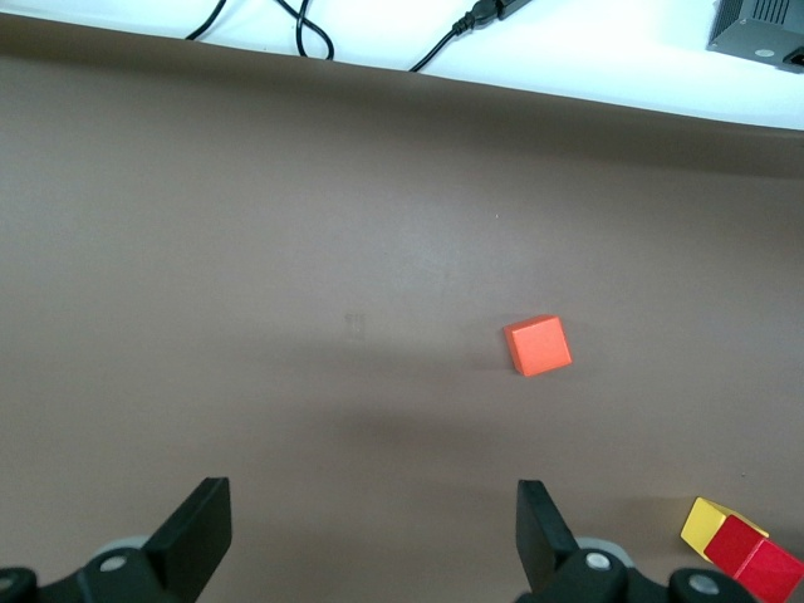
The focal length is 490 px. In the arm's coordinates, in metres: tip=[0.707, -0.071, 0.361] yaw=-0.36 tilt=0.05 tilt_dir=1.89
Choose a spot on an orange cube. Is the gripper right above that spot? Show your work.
Orange cube: at (537, 342)
Spot straight below the gripper: (407, 346)
Offset right in the picture ≈ 0.129 m
Offset up in the picture ≈ 0.009 m
Picture right, in the arm's axes = (cos(yaw), sin(yaw)) = (cos(-0.36), sin(-0.36)) = (0.936, -0.352)
Picture up, in the arm's axes = (-sin(yaw), cos(yaw)) = (0.352, 0.936)
Move = offset right × picture right + offset up × picture up = 0.129 × (0.936, -0.352) + 0.009 × (0.352, 0.936) = (0.124, -0.037) m
Goal = tip + move = (0.707, -0.071) + (0.124, -0.037) = (0.831, -0.108) m
Distance to move = √(0.124² + (-0.037)²) = 0.129 m
Lined up (within 0.02 m)? 0.129 ≥ 0.02, so no
